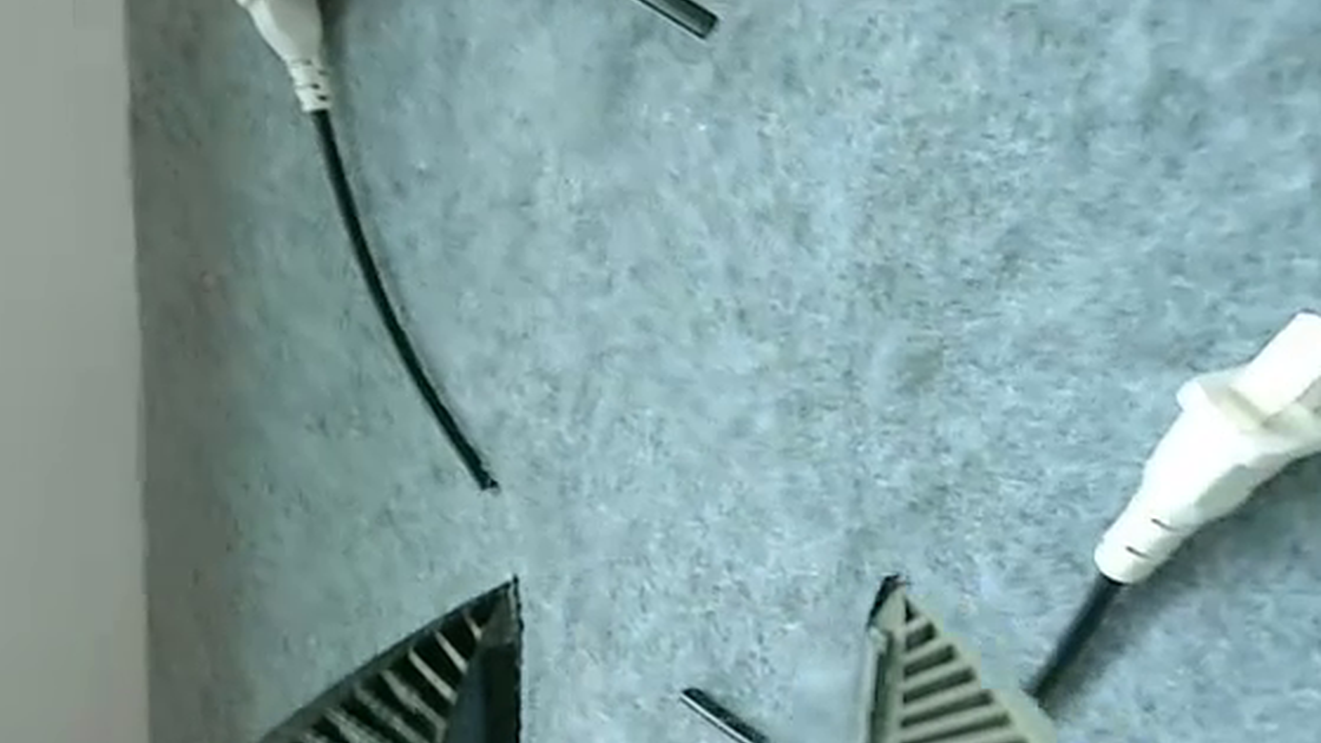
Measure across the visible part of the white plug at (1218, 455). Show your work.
Real span ≈ 1.6 cm
Edge pixels: (1180, 402), (1248, 496)
Span in the image = √((1248 - 1180)² + (496 - 402)²) = 116 px
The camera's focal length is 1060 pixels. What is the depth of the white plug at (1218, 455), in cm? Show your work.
Distance from the camera = focal length · real span / span in the image = 1060 · 1.6 / 116 = 14.6 cm
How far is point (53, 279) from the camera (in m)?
0.450
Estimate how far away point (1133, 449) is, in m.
0.171
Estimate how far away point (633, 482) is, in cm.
25.7
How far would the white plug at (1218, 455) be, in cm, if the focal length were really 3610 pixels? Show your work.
Distance from the camera = focal length · real span / span in the image = 3610 · 1.6 / 116 = 49.8 cm
